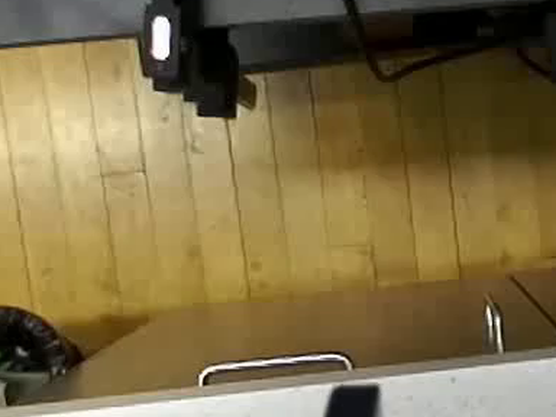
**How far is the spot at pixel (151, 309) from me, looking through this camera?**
149.3 cm

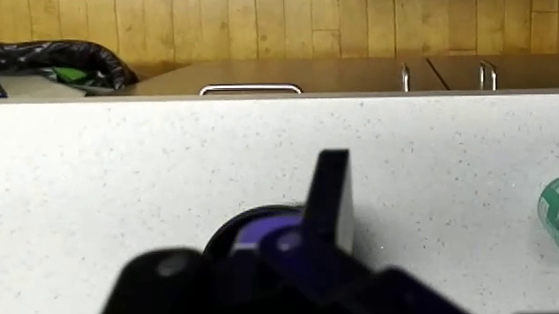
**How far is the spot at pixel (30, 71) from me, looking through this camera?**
98.7 cm

